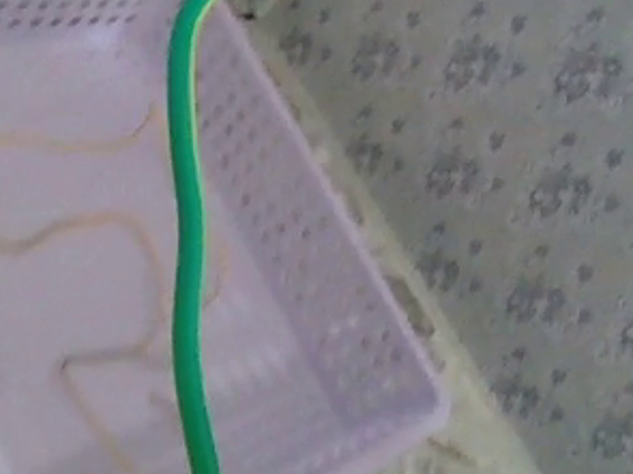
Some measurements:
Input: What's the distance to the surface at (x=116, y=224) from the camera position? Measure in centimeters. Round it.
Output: Approximately 50 cm.
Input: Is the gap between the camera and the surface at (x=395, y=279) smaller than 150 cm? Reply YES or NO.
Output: YES.
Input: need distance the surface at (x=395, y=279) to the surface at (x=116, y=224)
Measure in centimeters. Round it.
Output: Approximately 23 cm.
